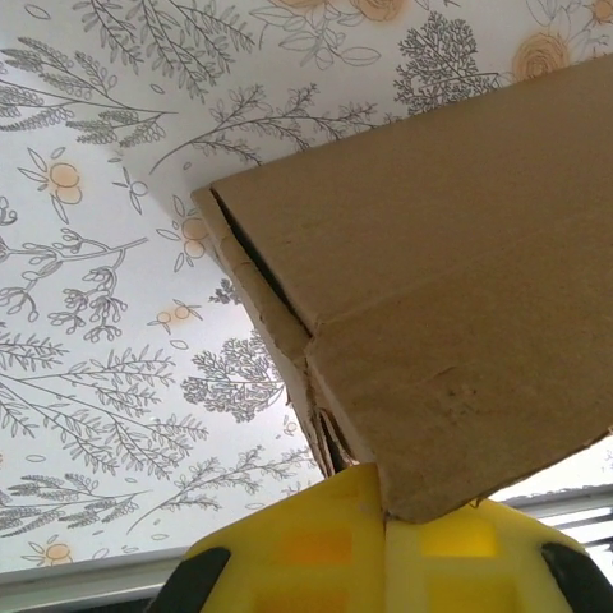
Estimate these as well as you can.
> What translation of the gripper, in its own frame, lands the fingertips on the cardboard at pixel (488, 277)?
2.5 cm right, then 2.5 cm up, then 4.4 cm forward
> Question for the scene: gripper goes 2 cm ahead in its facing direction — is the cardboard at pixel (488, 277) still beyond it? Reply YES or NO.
YES
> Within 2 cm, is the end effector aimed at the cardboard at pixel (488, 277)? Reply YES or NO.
NO
